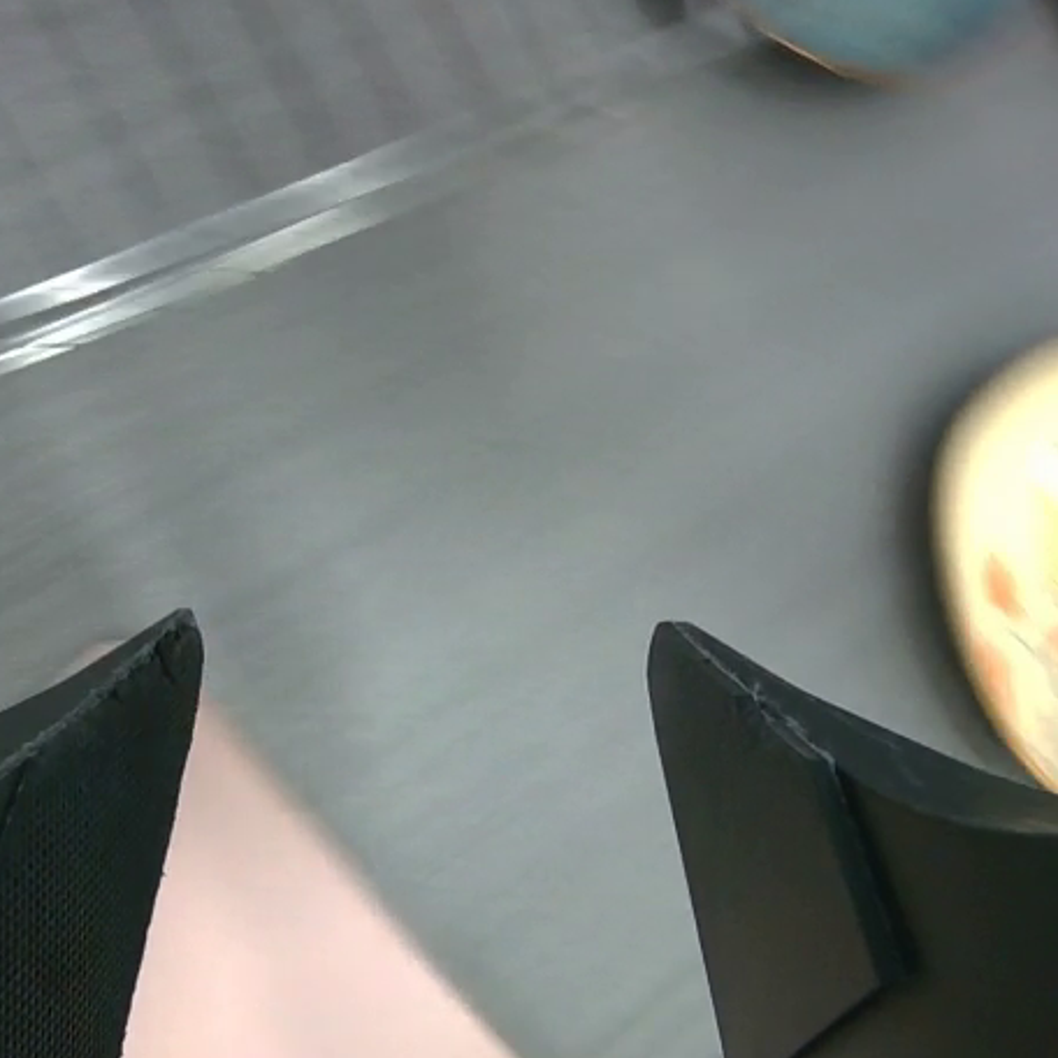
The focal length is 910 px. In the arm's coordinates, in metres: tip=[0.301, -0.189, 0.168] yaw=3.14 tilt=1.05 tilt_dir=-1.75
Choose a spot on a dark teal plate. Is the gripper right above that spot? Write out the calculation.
Dark teal plate: at (875, 17)
Going straight down, the gripper lands at: (293, 643)
Gap right in the picture: about 0.253 m
Gap up in the picture: about 0.279 m
Picture right, in the arm's axes = (cos(yaw), sin(yaw)) = (cos(3.14), sin(3.14)) = (-1.000, 0.002)
Picture up, in the arm's axes = (-sin(yaw), cos(yaw)) = (-0.002, -1.000)
Move = gap right * picture right + gap up * picture up = 0.253 * (-1.000, 0.002) + 0.279 * (-0.002, -1.000) = (-0.254, -0.278) m
Goal = tip + move = (0.301, -0.189) + (-0.254, -0.278) = (0.047, -0.467) m
Distance to move = sqrt((-0.254)^2 + (-0.278)^2) = 0.377 m
Lined up (within 0.02 m)? 0.377 >= 0.02, so no
